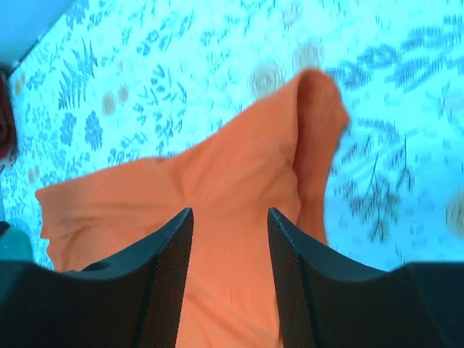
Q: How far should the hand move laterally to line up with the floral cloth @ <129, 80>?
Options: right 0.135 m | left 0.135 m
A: left 0.135 m
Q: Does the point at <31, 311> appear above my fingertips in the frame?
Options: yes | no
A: no
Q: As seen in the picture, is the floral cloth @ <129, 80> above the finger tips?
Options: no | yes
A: yes
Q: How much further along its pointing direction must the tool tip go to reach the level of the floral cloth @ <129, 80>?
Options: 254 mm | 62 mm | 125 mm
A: 254 mm
